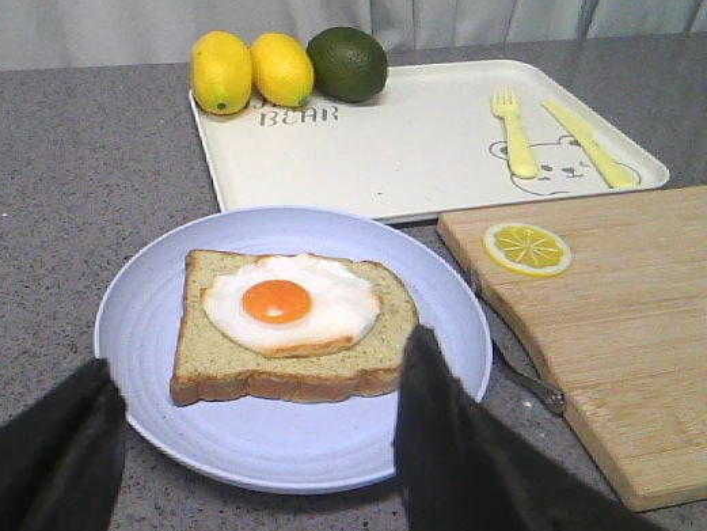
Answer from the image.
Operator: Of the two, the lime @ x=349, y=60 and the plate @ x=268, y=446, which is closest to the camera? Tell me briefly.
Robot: The plate.
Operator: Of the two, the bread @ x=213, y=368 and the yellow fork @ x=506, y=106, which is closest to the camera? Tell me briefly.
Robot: The bread.
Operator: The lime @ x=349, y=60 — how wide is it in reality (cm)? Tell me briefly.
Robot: Approximately 7.1 cm.
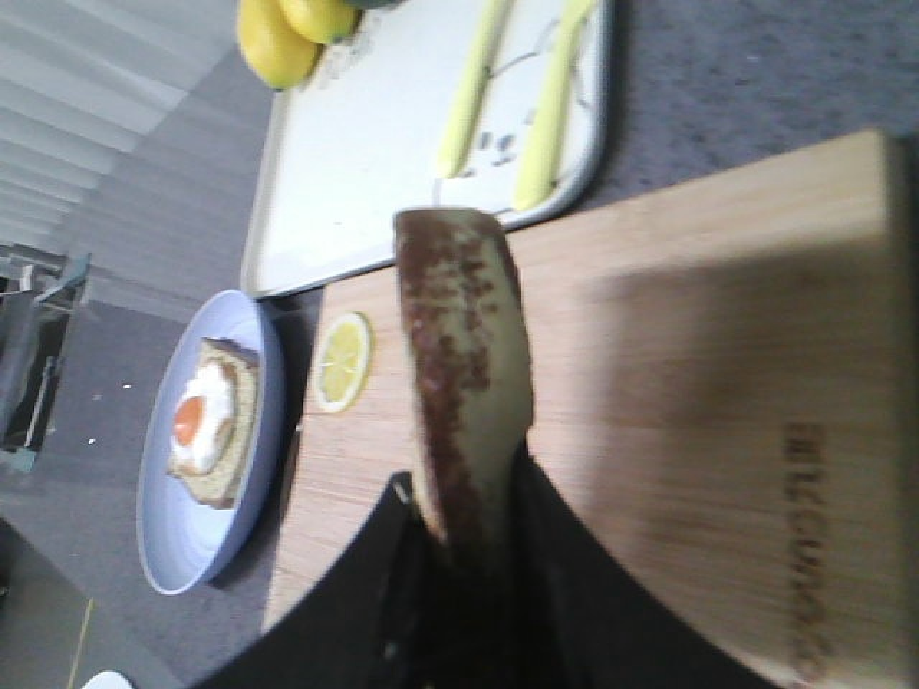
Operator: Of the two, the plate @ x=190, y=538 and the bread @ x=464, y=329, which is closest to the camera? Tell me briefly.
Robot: The bread.
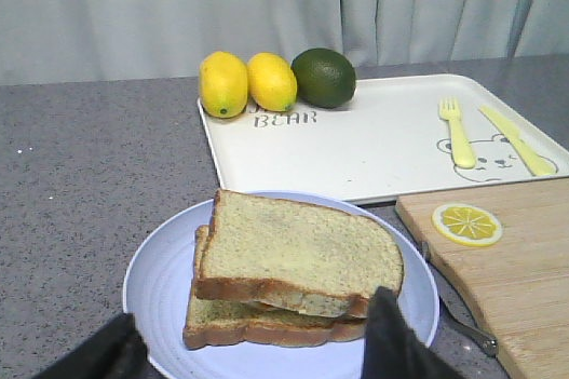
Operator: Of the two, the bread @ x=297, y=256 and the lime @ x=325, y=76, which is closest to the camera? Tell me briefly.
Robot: The bread.
